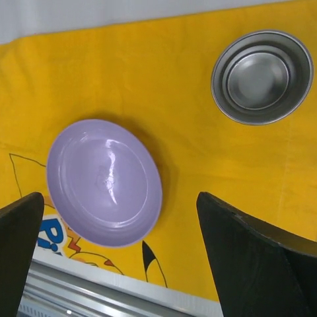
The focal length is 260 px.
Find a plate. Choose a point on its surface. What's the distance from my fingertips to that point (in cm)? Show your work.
Where the fingertips would meet: at (119, 195), depth ≈ 14.9 cm
Plate: at (104, 182), depth ≈ 40.6 cm
Ahead = object depth - fingertip depth = 40.6 - 14.9 = 25.7 cm
Right of the fingertips ≈ -3.0 cm
Down from the fingertips ≈ 1.3 cm
Straight-line distance = √(ahead² + right² + down²) = √(25.7² + (-3.0)² + 1.3²) = 25.9 cm
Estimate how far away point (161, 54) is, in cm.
32.5
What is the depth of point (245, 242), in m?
0.092
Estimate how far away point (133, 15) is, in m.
0.328
